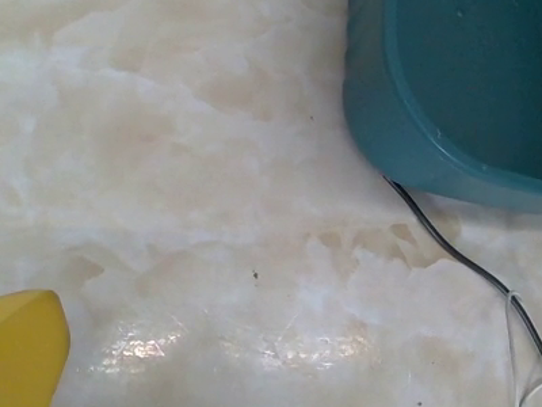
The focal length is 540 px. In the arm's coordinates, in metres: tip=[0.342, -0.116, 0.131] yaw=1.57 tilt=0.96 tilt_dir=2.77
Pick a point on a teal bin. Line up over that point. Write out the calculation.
Teal bin: pixel (515, 82)
Going straight down, the gripper lands at: (179, 338)
Offset right in the image ≈ 0.170 m
Offset up in the image ≈ 0.139 m
Image right, in the arm's axes = (cos(yaw), sin(yaw)) = (cos(1.57), sin(1.57)) = (0.001, 1.000)
Image up, in the arm's axes = (-sin(yaw), cos(yaw)) = (-1.000, 0.001)
Move = offset right * image right + offset up * image up = 0.170 * (0.001, 1.000) + 0.139 * (-1.000, 0.001) = (-0.139, 0.170) m
Goal = tip + move = (0.342, -0.116) + (-0.139, 0.170) = (0.203, 0.054) m
Length of the move = sqrt((-0.139)^2 + 0.170^2) = 0.220 m
Lined up before moving (within 0.02 m)? 0.220 >= 0.02, so no
